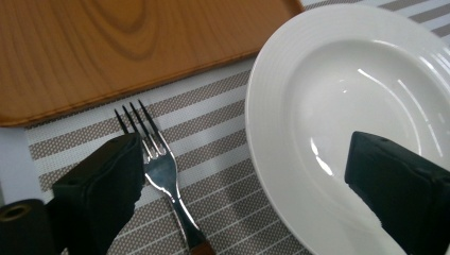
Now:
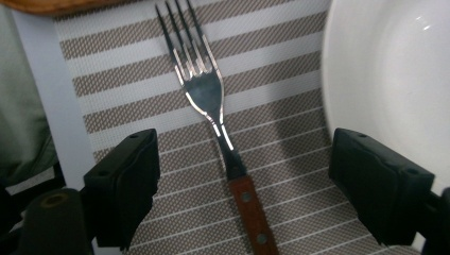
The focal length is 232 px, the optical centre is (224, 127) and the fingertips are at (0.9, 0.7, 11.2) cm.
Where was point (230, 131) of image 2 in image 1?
[187, 202]
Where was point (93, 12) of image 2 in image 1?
[62, 118]
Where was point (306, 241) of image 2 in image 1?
out of view
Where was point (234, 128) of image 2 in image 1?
[190, 199]
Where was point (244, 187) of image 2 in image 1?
[205, 253]
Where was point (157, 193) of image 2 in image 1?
out of view
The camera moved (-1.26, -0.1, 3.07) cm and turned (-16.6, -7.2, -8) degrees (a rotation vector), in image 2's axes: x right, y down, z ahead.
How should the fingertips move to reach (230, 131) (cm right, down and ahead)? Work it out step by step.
In image 1: (187, 202)
Lens distortion: small
With the camera's turn undone = (187, 202) rotated by (16.6, 7.2, 8) degrees = (213, 128)
Shift in x = 213 - 230 = -17 px
Pixels from centre = 213 - 224 = -11 px
Depth = (focal length × move right - pixels from centre × move ahead) / shift = (232 × (-1.26) - (-11) × 3.07) / (-17) = (-292.32 - (-33.77)) / (-17) = -258.55 / (-17) = 15.2 cm
Right of the camera = (x - centre x) × depth / focal length = (230 - 224) × 15.2 / 232 = 0.4 cm
Down from the camera = (y - centre y) × depth / focal length = (131 - 127) × 15.2 / 232 = 0.3 cm
From the fingertips = (right, down, depth) - fingertips = (0.4, 0.3, 15.2) - (0.9, 0.7, 11.2) = (-0.5, -0.4, 4.0) cm
Between the fingers? no
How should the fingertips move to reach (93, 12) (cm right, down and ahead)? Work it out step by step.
In image 1: (62, 118)
Lens distortion: small
With the camera's turn undone = (62, 118) rotated by (16.6, 7.2, 8) degrees = (101, 31)
Shift in y = 31 - 12 = 19 px
Pixels from centre = 31 - 127 = -96 px
Depth = (focal length × move down - pixels from centre × move ahead) / shift = (232 × (-0.1) - (-96) × 3.07) / 19 = (-23.2 - (-294.72)) / 19 = 271.52 / 19 = 14.3 cm
Right of the camera ≈ -8.2 cm
Down from the camera ≈ -7.2 cm
From the fingertips = (right, down, depth) - fingertips = (-8.2, -7.2, 14.3) - (0.9, 0.7, 11.2) = (-9.1, -7.9, 3.1) cm
Between the fingers? no
